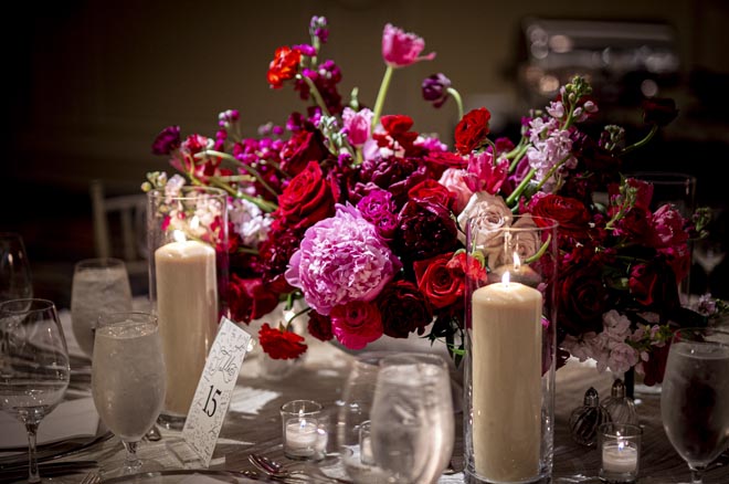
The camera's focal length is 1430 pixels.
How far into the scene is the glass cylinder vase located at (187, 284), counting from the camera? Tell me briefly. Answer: That's 1.75 metres.
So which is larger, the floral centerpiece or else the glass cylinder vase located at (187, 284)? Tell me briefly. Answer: The floral centerpiece, in real size.
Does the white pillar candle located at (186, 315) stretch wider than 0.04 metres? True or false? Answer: True
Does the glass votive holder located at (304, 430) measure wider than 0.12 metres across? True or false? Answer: False
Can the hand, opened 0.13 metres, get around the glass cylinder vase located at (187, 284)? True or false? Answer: True
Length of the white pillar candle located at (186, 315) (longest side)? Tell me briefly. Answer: I make the white pillar candle located at (186, 315) about 0.21 metres.
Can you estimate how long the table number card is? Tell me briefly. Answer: Looks like 0.15 metres.
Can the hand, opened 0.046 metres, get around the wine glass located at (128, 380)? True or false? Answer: False
